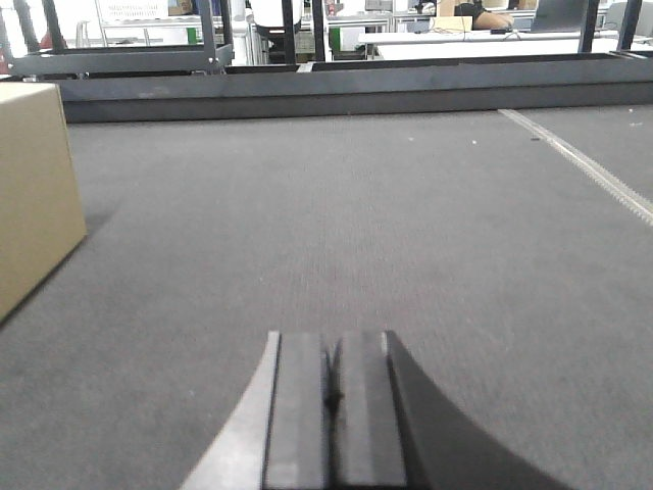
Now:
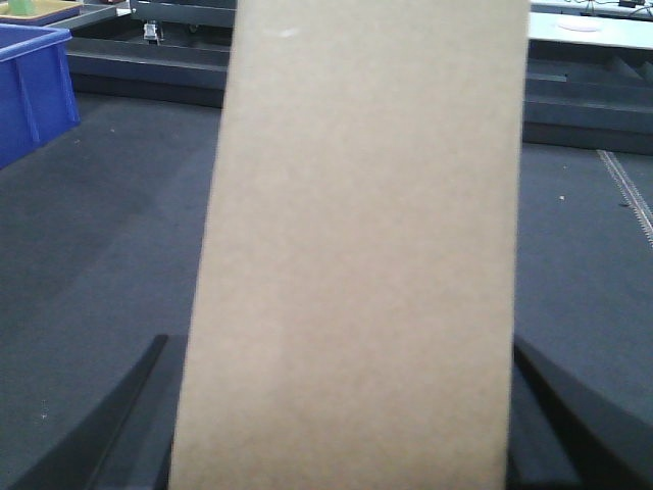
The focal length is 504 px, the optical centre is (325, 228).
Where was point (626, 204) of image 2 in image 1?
[538, 138]
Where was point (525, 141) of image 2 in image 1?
[429, 111]
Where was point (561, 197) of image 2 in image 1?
[473, 142]
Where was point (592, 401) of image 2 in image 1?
on the gripper
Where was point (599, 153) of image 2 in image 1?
[500, 111]
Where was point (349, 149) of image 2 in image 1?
out of view
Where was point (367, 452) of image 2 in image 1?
out of view
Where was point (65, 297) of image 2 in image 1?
out of view
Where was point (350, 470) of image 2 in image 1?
out of view
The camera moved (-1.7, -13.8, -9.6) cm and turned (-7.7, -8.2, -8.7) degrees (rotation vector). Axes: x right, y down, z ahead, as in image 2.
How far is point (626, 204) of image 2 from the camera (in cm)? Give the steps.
Match in image 1: (538, 138)
Lens distortion: small
Without the rotation = (538, 138) rotated by (7.7, 8.2, 8.7) degrees = (656, 99)
Shift in y = 99 - 204 = -105 px
Pixels from centre = 99 - 228 = -129 px
Depth = (focal length * move down - pixels from centre * move ahead) / shift = (504 * (-13.8) - (-129) * (-9.6)) / (-105) = (-6955.2 - 1238.4) / (-105) = -8193.6 / (-105) = 78.0 cm
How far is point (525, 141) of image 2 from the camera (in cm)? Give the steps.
Match in image 1: (429, 111)
Lens distortion: small
Without the rotation = (429, 111) rotated by (7.7, 8.2, 8.7) degrees = (537, 55)
Shift in y = 55 - 141 = -86 px
Pixels from centre = 55 - 228 = -173 px
Depth = (focal length * move down - pixels from centre * move ahead) / shift = (504 * (-13.8) - (-173) * (-9.6)) / (-86) = (-6955.2 - 1660.8) / (-86) = -8616 / (-86) = 100.2 cm
